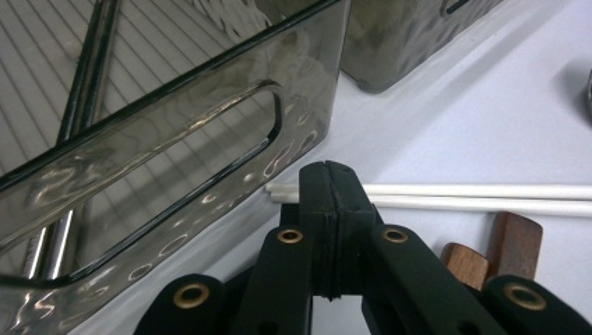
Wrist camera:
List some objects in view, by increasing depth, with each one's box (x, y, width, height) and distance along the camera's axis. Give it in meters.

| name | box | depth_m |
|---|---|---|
| gray translucent plastic container | [0, 0, 349, 334] | 0.075 |
| brown wooden block | [441, 243, 49, 47] | 0.114 |
| brown wooden block | [486, 212, 57, 67] | 0.118 |
| gray translucent plastic container | [342, 0, 159, 92] | 0.133 |
| white chopstick | [271, 193, 321, 25] | 0.134 |
| white chopstick | [265, 183, 327, 17] | 0.138 |

